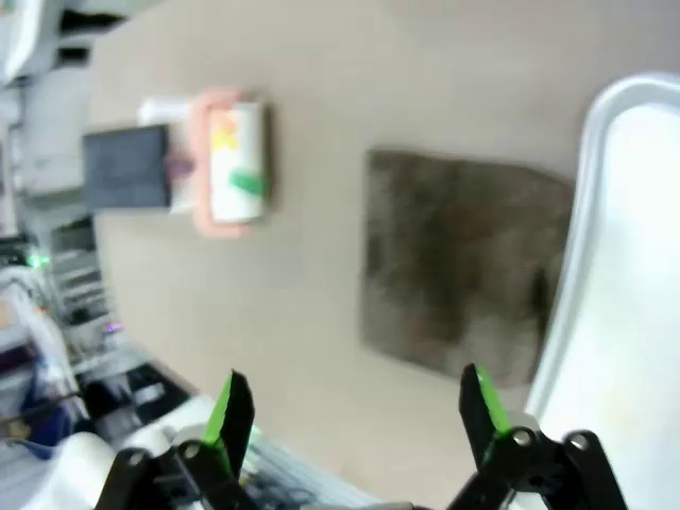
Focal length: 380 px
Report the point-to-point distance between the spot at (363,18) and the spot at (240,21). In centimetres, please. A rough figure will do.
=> 15
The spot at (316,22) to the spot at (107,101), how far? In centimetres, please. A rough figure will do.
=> 45
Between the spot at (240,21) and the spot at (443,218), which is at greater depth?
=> spot at (240,21)
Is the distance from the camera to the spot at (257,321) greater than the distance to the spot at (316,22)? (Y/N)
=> Y.
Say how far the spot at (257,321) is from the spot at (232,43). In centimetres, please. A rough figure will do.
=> 31
